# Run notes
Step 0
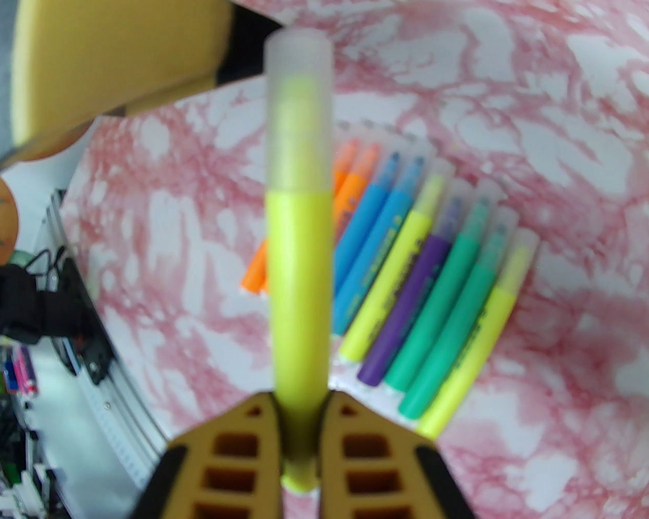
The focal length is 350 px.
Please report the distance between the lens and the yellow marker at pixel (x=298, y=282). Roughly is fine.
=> 7 centimeters
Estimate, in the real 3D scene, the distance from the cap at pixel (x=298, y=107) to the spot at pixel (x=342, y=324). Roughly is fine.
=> 15 centimeters
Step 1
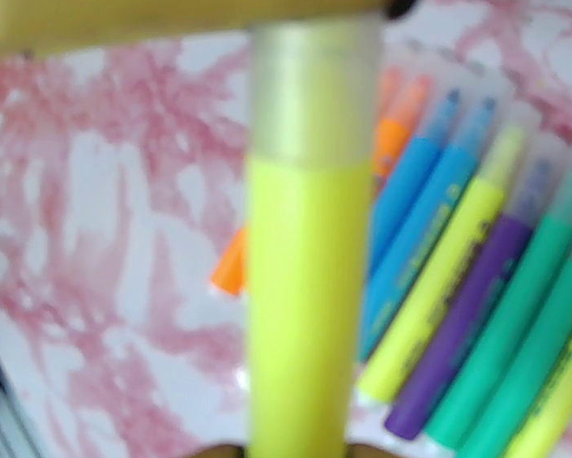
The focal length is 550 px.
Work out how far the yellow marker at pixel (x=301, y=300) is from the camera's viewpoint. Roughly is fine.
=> 6 centimeters
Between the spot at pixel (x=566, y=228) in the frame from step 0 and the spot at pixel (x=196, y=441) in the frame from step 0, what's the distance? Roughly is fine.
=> 20 centimeters
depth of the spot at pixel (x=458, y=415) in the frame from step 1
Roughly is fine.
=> 18 centimeters
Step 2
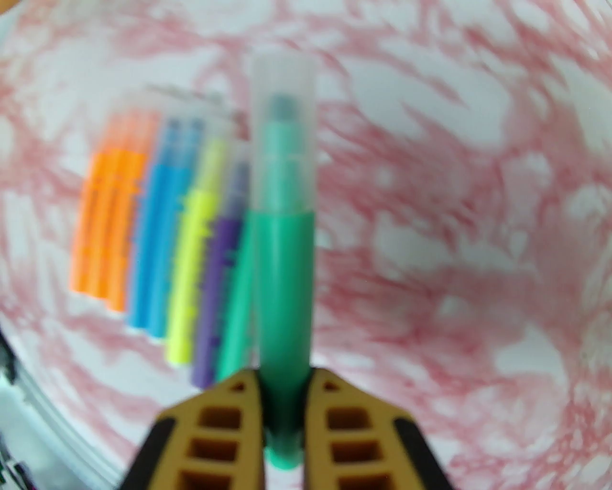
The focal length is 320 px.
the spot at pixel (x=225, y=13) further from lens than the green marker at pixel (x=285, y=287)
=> Yes
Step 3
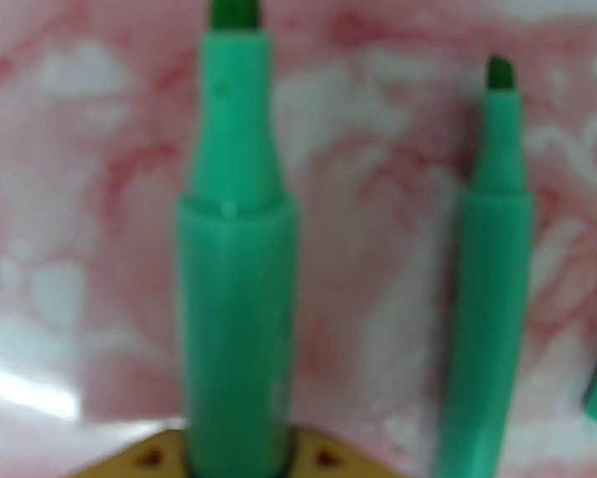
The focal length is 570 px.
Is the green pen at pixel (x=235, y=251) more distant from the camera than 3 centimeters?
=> Yes
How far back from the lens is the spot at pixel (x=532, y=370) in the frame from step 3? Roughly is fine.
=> 13 centimeters
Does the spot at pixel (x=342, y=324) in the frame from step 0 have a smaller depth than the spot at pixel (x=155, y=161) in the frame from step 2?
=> No
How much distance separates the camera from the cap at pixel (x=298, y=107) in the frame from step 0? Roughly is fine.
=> 6 centimeters
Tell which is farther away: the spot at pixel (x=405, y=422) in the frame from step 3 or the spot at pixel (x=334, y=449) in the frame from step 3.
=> The spot at pixel (x=405, y=422) in the frame from step 3
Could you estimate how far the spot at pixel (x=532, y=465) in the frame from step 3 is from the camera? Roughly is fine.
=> 14 centimeters
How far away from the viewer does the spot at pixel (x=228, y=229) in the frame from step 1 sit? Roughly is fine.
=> 26 centimeters
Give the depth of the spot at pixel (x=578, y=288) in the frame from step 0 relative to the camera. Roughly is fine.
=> 15 centimeters
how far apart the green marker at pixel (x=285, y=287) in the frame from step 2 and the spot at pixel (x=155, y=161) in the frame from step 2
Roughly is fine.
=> 12 centimeters
